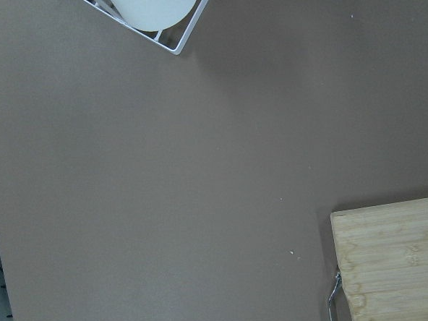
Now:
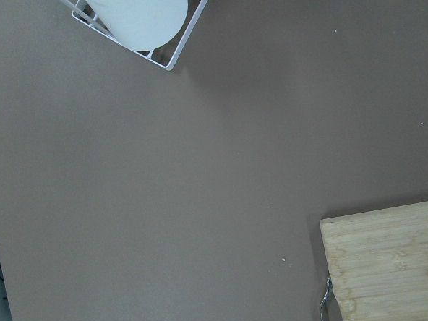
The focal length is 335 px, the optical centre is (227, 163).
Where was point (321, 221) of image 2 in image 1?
[332, 214]
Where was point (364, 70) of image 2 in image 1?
[380, 58]
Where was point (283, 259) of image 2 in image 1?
[291, 253]
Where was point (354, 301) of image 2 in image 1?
[364, 297]
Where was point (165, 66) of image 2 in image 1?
[173, 49]
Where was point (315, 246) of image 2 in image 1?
[325, 239]
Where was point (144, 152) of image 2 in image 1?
[150, 139]
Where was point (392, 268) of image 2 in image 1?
[405, 263]
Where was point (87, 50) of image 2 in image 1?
[91, 32]
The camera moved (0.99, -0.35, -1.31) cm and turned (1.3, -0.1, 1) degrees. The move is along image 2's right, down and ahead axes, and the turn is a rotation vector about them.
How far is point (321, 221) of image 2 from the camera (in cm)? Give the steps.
Same point in image 1: (332, 214)
Lens distortion: small
With the camera's turn undone = (332, 214) rotated by (-1.3, 0.1, -1) degrees = (334, 220)
Parallax in x = 334 − 321 = 13 px
Pixels from centre = 334 − 227 = 107 px
Depth = (focal length × move right − pixels from centre × move ahead) / parallax = (335 × 0.99 − 107 × (-1.31)) / 13 = (331.65 − (-140.17)) / 13 = 471.82 / 13 = 36.3 cm
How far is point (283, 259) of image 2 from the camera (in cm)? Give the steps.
Same point in image 1: (291, 253)
Lens distortion: small
With the camera's turn undone = (291, 253) rotated by (-1.3, 0.1, -1) degrees = (294, 260)
Parallax in x = 294 − 283 = 11 px
Pixels from centre = 294 − 227 = 67 px
Depth = (focal length × move right − pixels from centre × move ahead) / parallax = (335 × 0.99 − 67 × (-1.31)) / 11 = (331.65 − (-87.77)) / 11 = 419.42 / 11 = 38.1 cm
